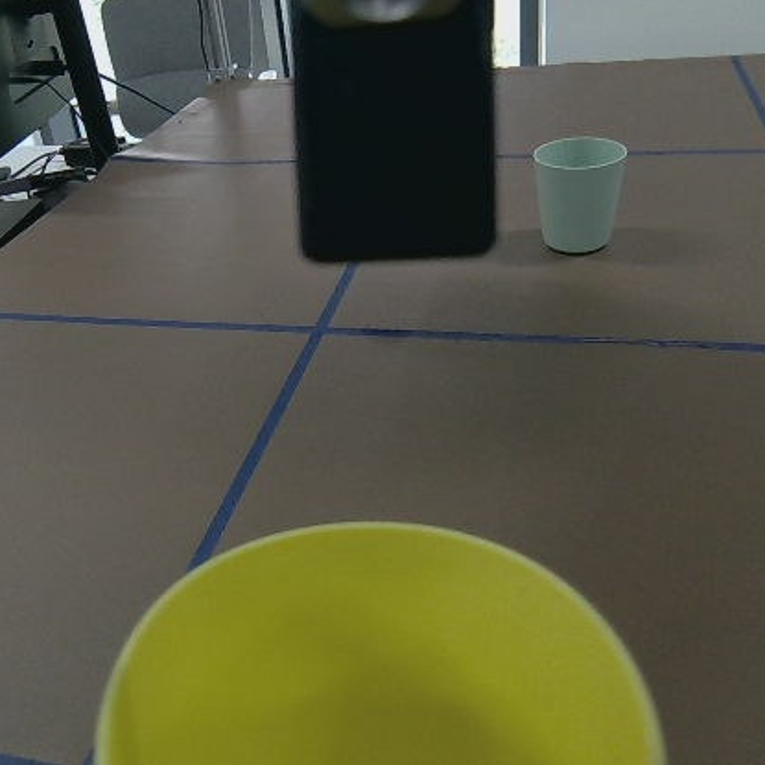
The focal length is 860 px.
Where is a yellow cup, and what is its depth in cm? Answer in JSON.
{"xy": [360, 655], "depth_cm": 15.4}
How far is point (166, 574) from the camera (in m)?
0.484
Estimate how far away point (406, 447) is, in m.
0.557
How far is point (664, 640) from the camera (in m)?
0.409
